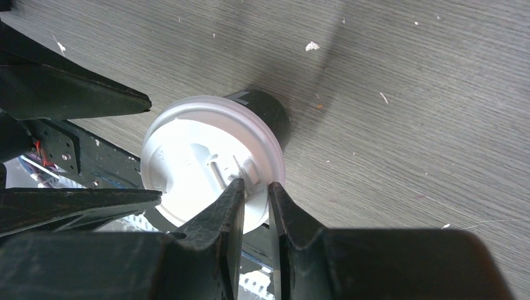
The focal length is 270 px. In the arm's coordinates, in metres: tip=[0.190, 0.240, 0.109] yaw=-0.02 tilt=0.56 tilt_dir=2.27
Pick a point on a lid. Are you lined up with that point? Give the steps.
Lid: pixel (210, 144)
Going straight down, the gripper lands at: (256, 186)
Gap right in the picture ≈ -0.025 m
Gap up in the picture ≈ 0.022 m
Picture right, in the arm's axes = (cos(yaw), sin(yaw)) = (cos(-0.02), sin(-0.02)) = (1.000, -0.020)
Picture up, in the arm's axes = (-sin(yaw), cos(yaw)) = (0.020, 1.000)
Move = gap right × picture right + gap up × picture up = -0.025 × (1.000, -0.020) + 0.022 × (0.020, 1.000) = (-0.025, 0.022) m
New position = tip + move = (0.190, 0.240) + (-0.025, 0.022) = (0.165, 0.262) m
Length of the move = √((-0.025)² + 0.022²) = 0.033 m
Lined up (within 0.02 m)? 0.033 ≥ 0.02, so no
